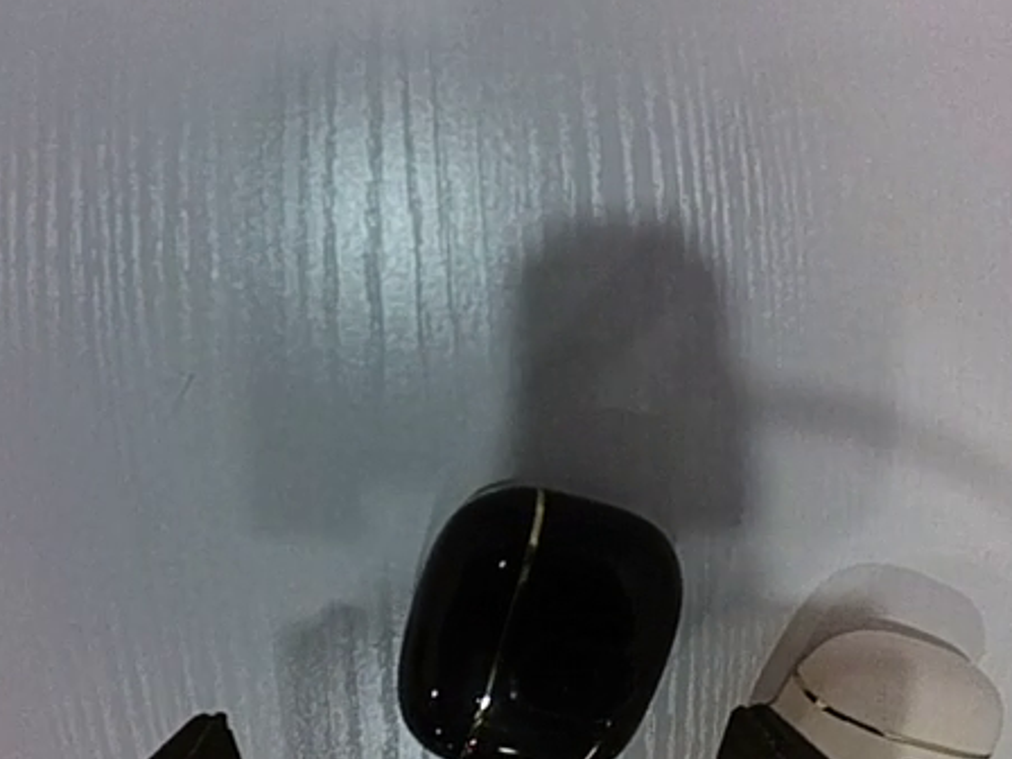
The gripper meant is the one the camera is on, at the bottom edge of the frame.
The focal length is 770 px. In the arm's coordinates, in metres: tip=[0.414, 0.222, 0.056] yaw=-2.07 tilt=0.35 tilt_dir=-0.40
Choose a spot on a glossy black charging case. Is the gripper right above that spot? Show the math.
Glossy black charging case: at (550, 592)
Going straight down, the gripper lands at: (484, 671)
Offset right in the image ~ 0.010 m
Offset up in the image ~ 0.012 m
Image right, in the arm's axes = (cos(yaw), sin(yaw)) = (cos(-2.07), sin(-2.07)) = (-0.479, -0.878)
Image up, in the arm's axes = (-sin(yaw), cos(yaw)) = (0.878, -0.479)
Move = offset right * image right + offset up * image up = 0.010 * (-0.479, -0.878) + 0.012 * (0.878, -0.479) = (0.006, -0.015) m
Target = tip + move = (0.414, 0.222) + (0.006, -0.015) = (0.420, 0.207) m
Distance to move = sqrt(0.006**2 + (-0.015)**2) = 0.016 m
Lined up (within 0.02 m)? 0.016 < 0.02, so yes
